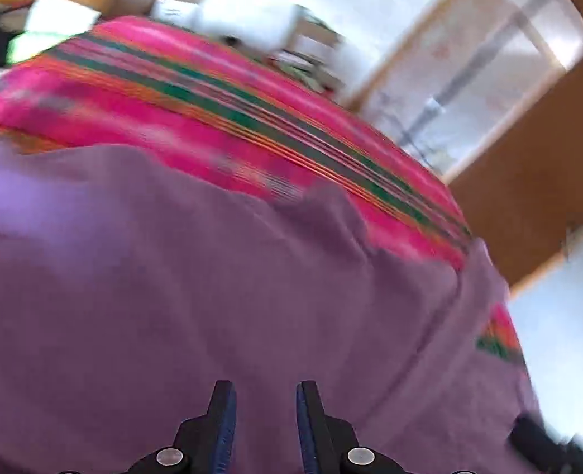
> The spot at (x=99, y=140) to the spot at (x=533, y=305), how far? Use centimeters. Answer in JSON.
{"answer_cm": 168.0}
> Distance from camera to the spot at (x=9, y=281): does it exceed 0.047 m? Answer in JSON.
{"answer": true}
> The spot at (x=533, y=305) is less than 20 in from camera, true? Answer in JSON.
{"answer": false}
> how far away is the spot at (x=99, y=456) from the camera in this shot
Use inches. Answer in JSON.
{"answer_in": 3.9}
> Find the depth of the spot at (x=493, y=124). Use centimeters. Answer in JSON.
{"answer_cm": 176.6}
